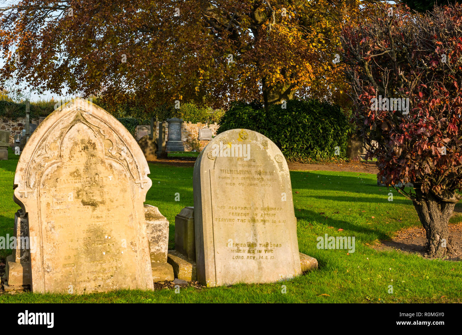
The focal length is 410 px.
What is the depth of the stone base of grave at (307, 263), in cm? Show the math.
Edge pixels: (303, 253), (303, 272)
True size ≈ 25.0 cm
Size in pixels = 272 - 253 = 19 px
Depth = focal length × true size / size in pixels = 410 × 25.0 / 19 = 539.5 cm
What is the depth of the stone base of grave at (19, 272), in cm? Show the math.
Edge pixels: (11, 255), (11, 285)
True size ≈ 33.5 cm
Size in pixels = 285 - 255 = 30 px
Depth = focal length × true size / size in pixels = 410 × 33.5 / 30 = 457.8 cm
